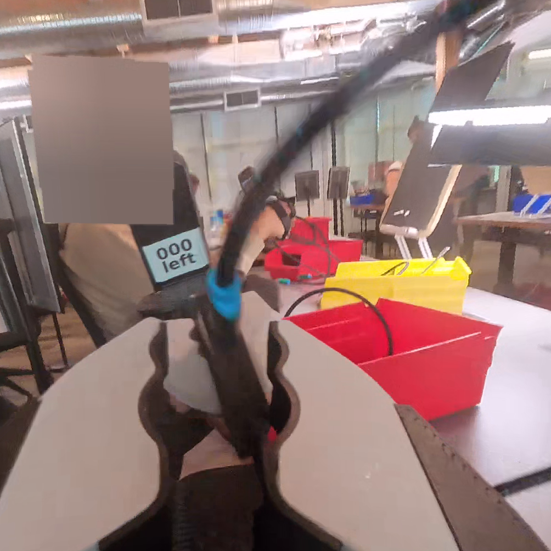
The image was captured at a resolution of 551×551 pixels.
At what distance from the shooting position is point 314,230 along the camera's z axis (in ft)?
6.68

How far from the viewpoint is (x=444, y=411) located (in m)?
0.54

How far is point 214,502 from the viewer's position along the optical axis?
1.190 ft

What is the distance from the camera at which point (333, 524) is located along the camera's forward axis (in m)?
0.07

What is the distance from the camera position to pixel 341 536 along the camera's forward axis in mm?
63

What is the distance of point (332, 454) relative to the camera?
0.259 feet

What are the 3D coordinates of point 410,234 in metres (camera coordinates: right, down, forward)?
(0.350, -0.091, 1.284)

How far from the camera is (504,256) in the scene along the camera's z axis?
3.34m

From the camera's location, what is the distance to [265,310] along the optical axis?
226mm

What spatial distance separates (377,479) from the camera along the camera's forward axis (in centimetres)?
7.5
